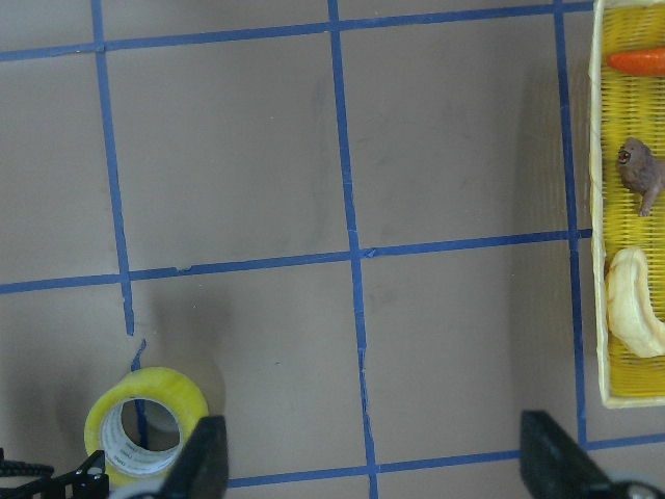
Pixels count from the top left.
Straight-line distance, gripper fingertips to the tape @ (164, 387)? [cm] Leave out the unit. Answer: 37.2
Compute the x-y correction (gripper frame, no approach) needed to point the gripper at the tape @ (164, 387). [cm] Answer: left 18.3, down 10.9
